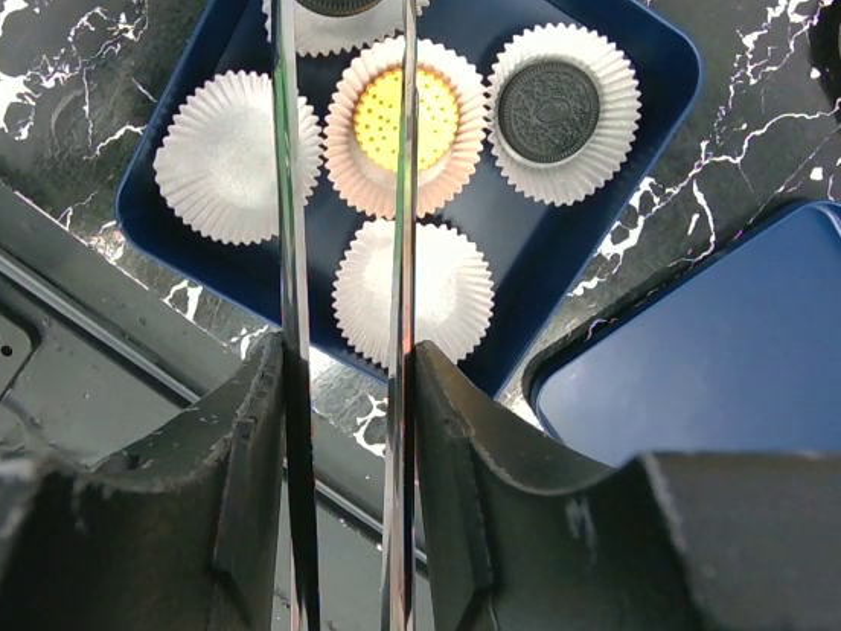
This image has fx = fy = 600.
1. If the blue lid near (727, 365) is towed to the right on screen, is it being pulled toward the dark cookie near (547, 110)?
no
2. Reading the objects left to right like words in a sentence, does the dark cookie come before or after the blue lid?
before
